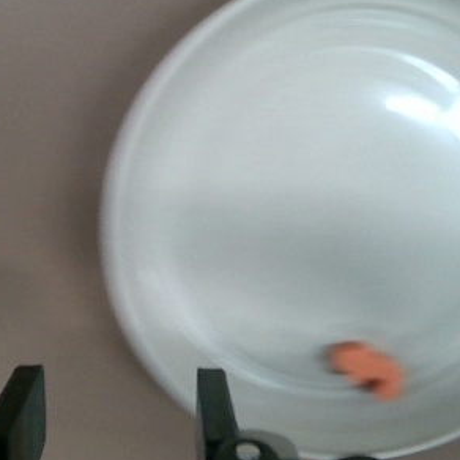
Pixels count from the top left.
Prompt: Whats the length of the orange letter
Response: 1.4 inches.

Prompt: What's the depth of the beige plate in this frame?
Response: 9.6 inches.

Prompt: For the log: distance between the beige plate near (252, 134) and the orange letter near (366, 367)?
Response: 4.4 inches.

